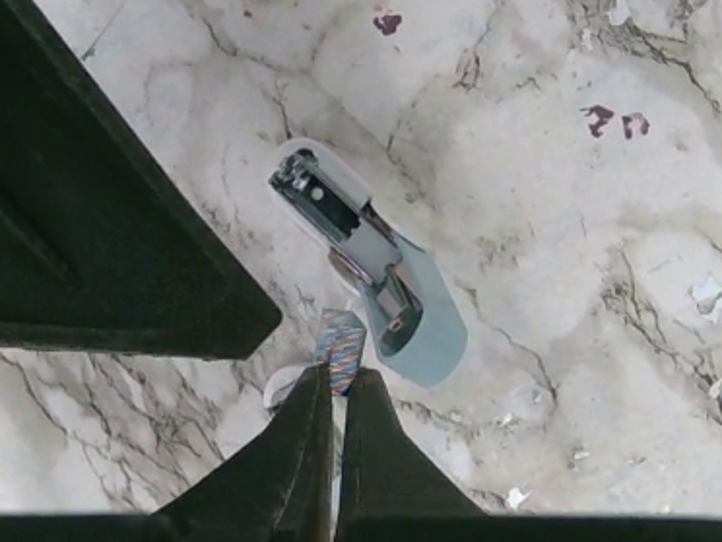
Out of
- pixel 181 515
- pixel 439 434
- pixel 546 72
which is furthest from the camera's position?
pixel 439 434

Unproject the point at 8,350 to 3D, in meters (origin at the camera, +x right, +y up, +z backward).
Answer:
(-0.151, -0.034, -0.327)

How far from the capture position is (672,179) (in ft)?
0.796

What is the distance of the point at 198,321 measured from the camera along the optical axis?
0.436ft

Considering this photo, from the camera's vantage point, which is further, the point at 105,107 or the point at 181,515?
the point at 105,107

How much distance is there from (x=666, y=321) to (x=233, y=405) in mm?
162

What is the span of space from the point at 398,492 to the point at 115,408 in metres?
0.253

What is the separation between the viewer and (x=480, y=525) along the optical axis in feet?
0.109

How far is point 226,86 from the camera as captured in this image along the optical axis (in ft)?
0.938

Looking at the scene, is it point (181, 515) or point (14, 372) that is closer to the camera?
point (181, 515)

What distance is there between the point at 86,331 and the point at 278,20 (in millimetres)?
183

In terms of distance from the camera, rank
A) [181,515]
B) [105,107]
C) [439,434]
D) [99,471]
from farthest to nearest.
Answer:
[99,471]
[439,434]
[105,107]
[181,515]

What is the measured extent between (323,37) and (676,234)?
0.139 meters

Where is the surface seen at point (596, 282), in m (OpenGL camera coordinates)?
(0.079, -0.004, -0.252)

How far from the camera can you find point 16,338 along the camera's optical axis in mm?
122

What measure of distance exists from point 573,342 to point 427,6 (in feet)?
0.409

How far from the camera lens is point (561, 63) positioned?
0.250 metres

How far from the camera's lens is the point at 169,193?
0.432ft

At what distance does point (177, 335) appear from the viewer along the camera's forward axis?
132 mm

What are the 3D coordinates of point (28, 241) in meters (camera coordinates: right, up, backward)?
(-0.053, 0.005, -0.121)

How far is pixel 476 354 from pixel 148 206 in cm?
16.1

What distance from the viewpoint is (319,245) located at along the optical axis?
0.920ft
